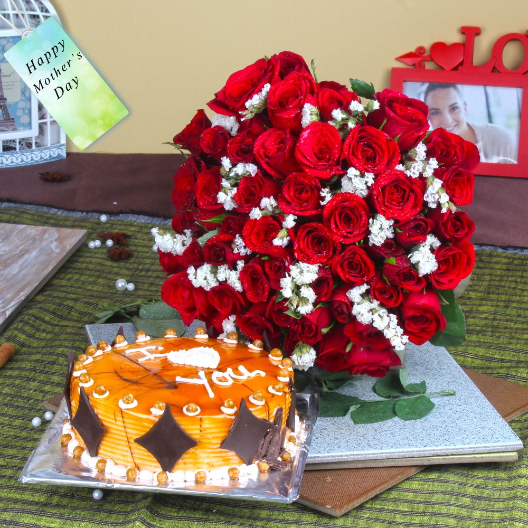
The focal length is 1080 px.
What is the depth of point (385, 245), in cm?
92.9
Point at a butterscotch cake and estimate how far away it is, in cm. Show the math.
Position in the image: (181, 408)
Endpoints: (69, 406), (293, 408)
Size in the image = √((293 − 69)² + (408 − 406)²) = 224 px
True size ≈ 18.5 cm
Depth = focal length × true size ÷ size in the image = 1080 × 18.5 ÷ 224 = 89.2 cm
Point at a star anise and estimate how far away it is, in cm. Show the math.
Position in the image: (54, 177)
Endpoints: (39, 175), (71, 178)
Size in the image = √((71 − 39)² + (178 − 175)²) = 32 px
True size ≈ 4.4 cm
Depth = focal length × true size ÷ size in the image = 1080 × 4.4 ÷ 32 = 148.5 cm
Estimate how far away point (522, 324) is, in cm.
120.4
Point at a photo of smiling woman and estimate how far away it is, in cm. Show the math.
Position in the image: (475, 115)
Endpoints: (405, 83), (518, 137)
Size in the image = √((518 − 405)² + (137 − 83)²) = 125 px
True size ≈ 16.1 cm
Depth = focal length × true size ÷ size in the image = 1080 × 16.1 ÷ 125 = 139.1 cm
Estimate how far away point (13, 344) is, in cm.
115.1
